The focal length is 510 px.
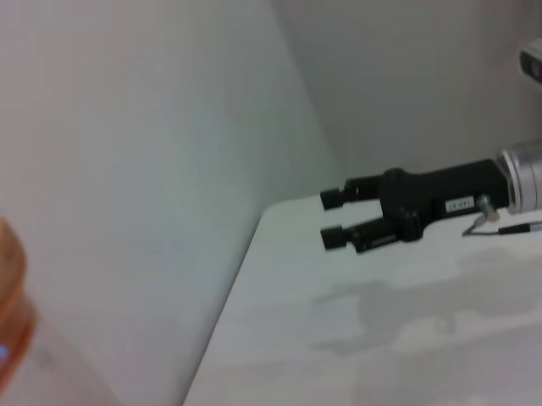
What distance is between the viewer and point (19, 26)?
36.7 centimetres

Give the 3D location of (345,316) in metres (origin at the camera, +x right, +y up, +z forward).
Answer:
(0.075, -0.104, 0.480)

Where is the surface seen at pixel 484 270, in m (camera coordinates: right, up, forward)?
(0.200, -0.059, 0.473)

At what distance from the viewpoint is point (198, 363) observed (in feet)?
1.658

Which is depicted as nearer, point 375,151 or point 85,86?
point 85,86

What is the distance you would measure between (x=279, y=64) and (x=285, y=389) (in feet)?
1.775

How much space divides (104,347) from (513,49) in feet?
2.385

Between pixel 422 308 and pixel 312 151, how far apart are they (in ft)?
1.693

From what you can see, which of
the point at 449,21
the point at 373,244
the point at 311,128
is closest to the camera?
the point at 373,244

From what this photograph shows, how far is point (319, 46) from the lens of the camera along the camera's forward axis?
2.731 feet

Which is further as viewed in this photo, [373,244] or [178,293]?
[178,293]

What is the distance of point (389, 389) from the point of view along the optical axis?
39.8 centimetres

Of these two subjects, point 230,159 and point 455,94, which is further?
point 455,94

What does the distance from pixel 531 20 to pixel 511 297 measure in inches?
20.30

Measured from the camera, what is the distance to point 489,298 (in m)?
0.443

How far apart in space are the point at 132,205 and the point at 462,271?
1.002ft

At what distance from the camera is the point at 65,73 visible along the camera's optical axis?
0.397m

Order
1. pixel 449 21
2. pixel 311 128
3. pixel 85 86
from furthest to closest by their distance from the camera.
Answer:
pixel 311 128, pixel 449 21, pixel 85 86

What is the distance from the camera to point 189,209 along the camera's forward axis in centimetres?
52.9

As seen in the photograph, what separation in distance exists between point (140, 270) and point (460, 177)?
268mm

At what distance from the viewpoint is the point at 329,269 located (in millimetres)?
547

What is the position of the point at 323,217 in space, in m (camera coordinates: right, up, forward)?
(0.074, -0.015, 0.638)

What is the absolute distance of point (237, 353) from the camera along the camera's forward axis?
0.485 meters
